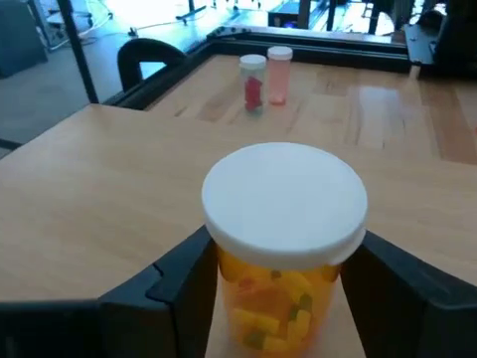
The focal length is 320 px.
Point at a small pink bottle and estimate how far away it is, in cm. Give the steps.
Location: (278, 54)
Opposite edges: (280, 47), (280, 104)
Apparent span = 104 - 47 = 57 px
Actual span ~ 6.4 cm
Distance from the camera = focal length * actual span / apparent span = 320 * 6.4 / 57 = 35.9 cm
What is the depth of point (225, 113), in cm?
37.0
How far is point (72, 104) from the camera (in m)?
2.22
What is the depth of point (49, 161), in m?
0.21
